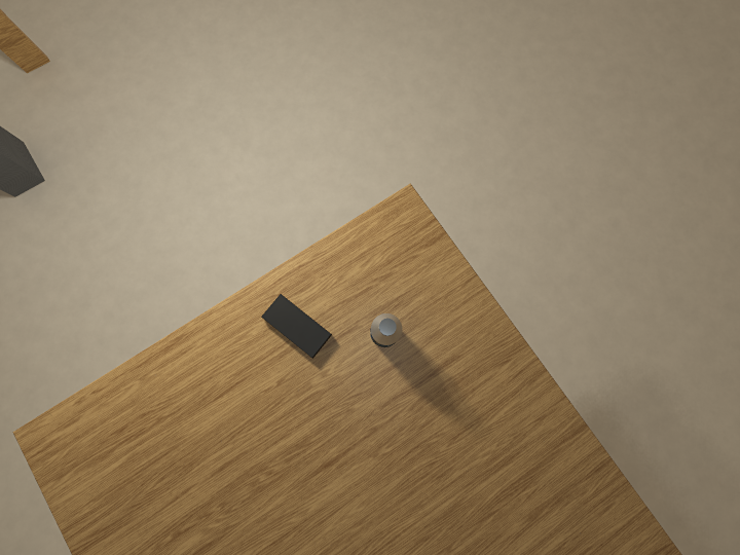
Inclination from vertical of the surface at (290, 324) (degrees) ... 90 degrees
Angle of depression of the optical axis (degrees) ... 78 degrees
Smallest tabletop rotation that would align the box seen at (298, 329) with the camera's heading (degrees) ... 56 degrees
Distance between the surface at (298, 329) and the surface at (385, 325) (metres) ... 0.198 m
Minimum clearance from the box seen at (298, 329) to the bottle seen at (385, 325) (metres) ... 0.077 m
